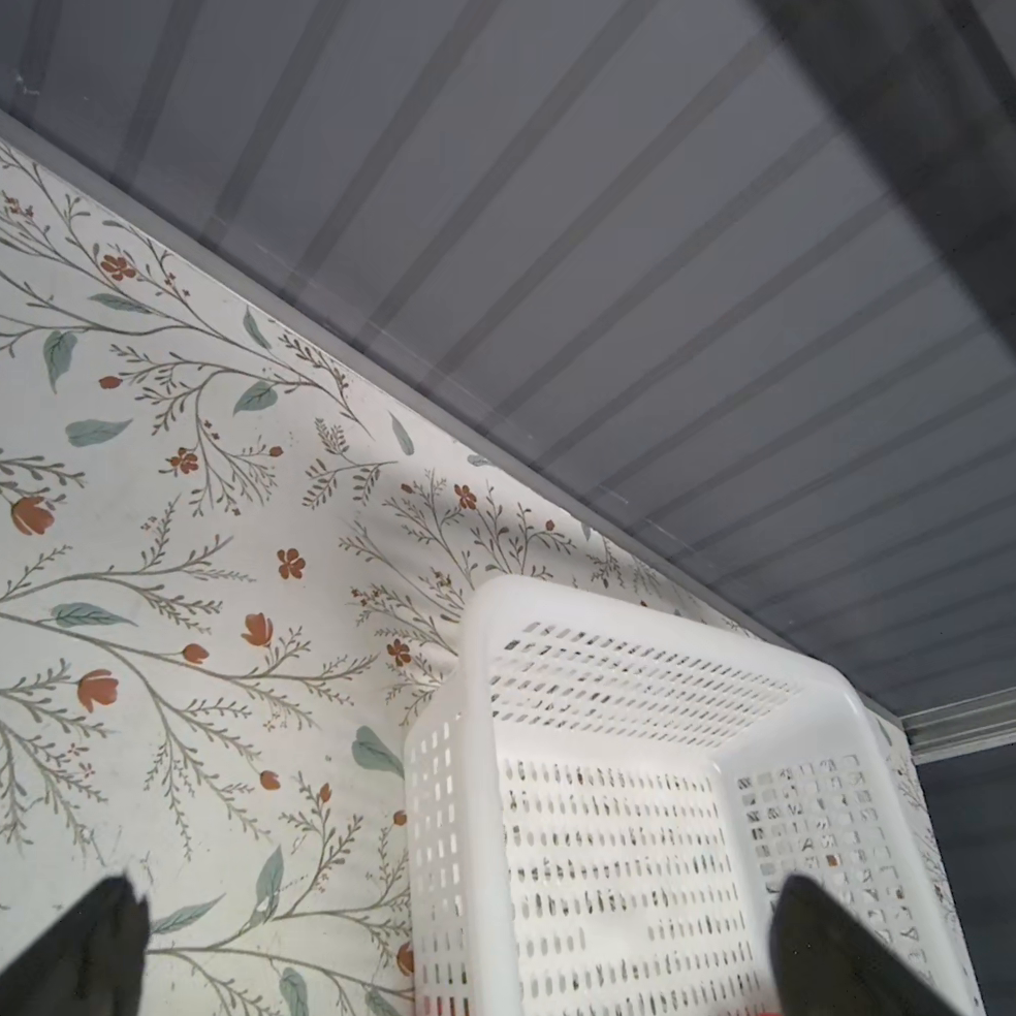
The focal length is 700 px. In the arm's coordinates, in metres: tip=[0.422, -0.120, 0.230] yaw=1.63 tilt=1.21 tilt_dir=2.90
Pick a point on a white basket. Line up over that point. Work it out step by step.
White basket: at (642, 764)
Going straight down, the gripper lands at: (65, 1006)
Offset right in the picture ~ 0.316 m
Offset up in the picture ~ 0.135 m
Picture right, in the arm's axes = (cos(yaw), sin(yaw)) = (cos(1.63), sin(1.63)) = (-0.059, 0.998)
Picture up, in the arm's axes = (-sin(yaw), cos(yaw)) = (-0.998, -0.059)
Move = offset right * picture right + offset up * picture up = 0.316 * (-0.059, 0.998) + 0.135 * (-0.998, -0.059) = (-0.153, 0.307) m
New position = tip + move = (0.422, -0.120) + (-0.153, 0.307) = (0.269, 0.187) m
Distance to move = sqrt((-0.153)**2 + 0.307**2) = 0.343 m
Already lined up (within 0.02 m)? 0.343 >= 0.02, so no
